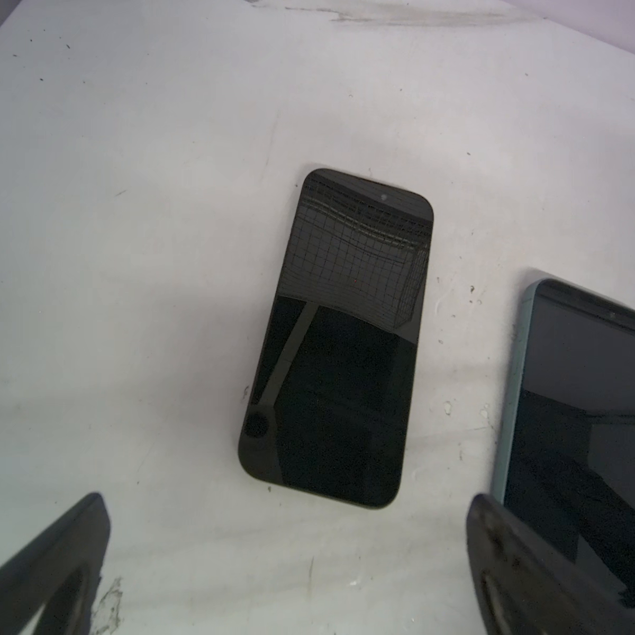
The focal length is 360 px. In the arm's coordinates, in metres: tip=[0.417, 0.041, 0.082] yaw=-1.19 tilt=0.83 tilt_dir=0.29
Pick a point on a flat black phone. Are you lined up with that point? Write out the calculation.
Flat black phone: at (336, 340)
Where the gripper would land if it went straight down: (272, 495)
Gap right in the picture ~ 0.029 m
Gap up in the picture ~ 0.063 m
Picture right, in the arm's axes = (cos(yaw), sin(yaw)) = (cos(-1.19), sin(-1.19)) = (0.372, -0.928)
Picture up, in the arm's axes = (-sin(yaw), cos(yaw)) = (0.928, 0.372)
Move = gap right * picture right + gap up * picture up = 0.029 * (0.372, -0.928) + 0.063 * (0.928, 0.372) = (0.069, -0.003) m
New position = tip + move = (0.417, 0.041) + (0.069, -0.003) = (0.486, 0.038) m
Length of the move = sqrt(0.069**2 + (-0.003)**2) = 0.069 m
Lined up (within 0.02 m)? 0.069 >= 0.02, so no
